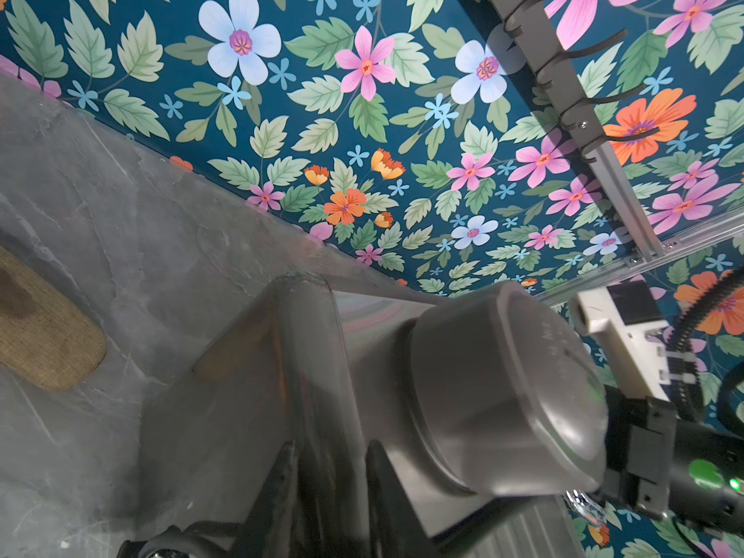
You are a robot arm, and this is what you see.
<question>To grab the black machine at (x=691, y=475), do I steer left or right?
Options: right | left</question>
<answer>right</answer>
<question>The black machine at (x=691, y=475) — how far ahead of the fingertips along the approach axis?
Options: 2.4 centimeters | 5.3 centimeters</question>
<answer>5.3 centimeters</answer>
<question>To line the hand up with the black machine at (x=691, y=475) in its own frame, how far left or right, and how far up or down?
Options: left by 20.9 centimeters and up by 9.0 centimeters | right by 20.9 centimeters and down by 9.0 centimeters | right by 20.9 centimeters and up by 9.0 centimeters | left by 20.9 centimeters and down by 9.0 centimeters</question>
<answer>right by 20.9 centimeters and down by 9.0 centimeters</answer>
